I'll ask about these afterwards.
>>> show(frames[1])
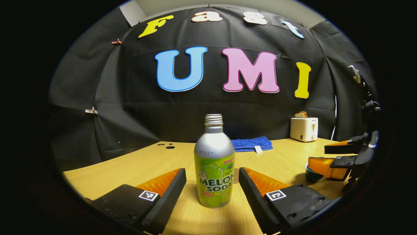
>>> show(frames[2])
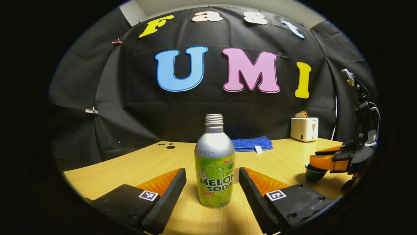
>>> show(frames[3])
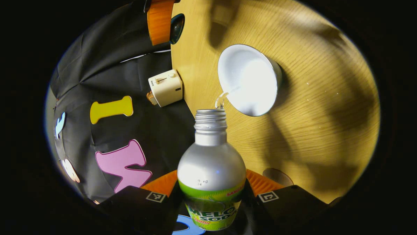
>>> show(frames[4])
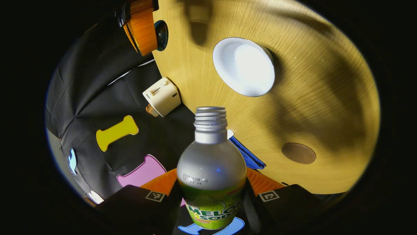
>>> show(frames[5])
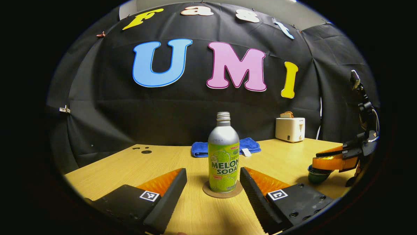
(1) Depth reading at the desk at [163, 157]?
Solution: ~42.3 centimeters.
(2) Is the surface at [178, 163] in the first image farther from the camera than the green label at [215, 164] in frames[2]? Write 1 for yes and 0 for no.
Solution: 1
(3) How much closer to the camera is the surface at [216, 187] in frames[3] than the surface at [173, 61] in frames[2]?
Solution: 46.5 centimeters.
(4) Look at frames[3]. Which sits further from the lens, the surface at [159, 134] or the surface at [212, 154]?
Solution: The surface at [159, 134].
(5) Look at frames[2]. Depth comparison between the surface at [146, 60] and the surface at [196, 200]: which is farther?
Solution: The surface at [146, 60].
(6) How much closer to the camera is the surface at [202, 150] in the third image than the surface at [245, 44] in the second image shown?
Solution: 42.1 centimeters.
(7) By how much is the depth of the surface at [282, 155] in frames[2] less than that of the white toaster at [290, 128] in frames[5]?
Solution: 17.1 centimeters.
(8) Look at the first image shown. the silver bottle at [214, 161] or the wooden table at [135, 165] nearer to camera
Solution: The silver bottle.
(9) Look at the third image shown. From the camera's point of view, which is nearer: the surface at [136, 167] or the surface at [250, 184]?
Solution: The surface at [250, 184].
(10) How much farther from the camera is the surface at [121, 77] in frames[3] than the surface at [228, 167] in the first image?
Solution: 33.0 centimeters.
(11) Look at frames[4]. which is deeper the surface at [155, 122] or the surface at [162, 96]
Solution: The surface at [155, 122].
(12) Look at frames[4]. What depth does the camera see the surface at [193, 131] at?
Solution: ~55.7 centimeters.
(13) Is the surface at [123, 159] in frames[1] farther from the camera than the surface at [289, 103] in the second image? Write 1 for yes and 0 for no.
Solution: 0
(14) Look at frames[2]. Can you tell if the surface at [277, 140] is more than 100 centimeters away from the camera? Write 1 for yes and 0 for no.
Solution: 0
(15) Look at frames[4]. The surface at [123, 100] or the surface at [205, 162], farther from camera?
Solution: The surface at [123, 100].
